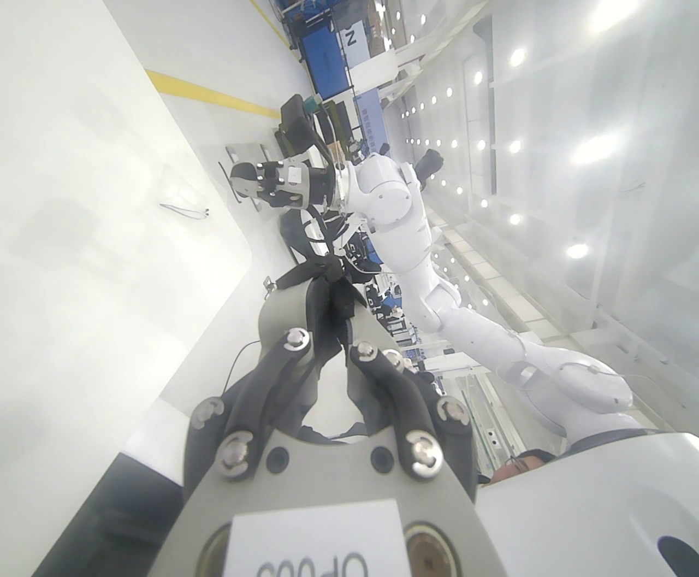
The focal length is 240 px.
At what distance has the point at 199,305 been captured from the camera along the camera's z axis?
38.4cm

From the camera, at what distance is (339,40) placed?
498.3 centimetres

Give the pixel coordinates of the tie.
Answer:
(185, 210)

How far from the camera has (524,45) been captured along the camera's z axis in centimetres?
370.6

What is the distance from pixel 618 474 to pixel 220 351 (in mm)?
1390

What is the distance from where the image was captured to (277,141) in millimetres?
2910

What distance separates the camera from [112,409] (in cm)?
24.7

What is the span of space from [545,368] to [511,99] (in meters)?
5.744

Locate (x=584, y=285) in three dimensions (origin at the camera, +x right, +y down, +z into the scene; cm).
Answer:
(410.3, -1.8, 401.7)

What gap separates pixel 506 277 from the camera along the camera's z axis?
5.710m

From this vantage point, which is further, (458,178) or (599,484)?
(458,178)

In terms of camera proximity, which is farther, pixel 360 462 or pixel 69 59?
pixel 69 59

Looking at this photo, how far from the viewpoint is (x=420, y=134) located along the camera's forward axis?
21.039 ft

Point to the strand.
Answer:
(224, 171)

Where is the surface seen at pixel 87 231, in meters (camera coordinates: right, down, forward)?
(-0.273, -0.061, 0.267)

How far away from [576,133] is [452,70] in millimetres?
3365

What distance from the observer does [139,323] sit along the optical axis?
0.294 metres

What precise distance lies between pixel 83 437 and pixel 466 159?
24.591 ft

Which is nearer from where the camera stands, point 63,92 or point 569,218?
point 63,92
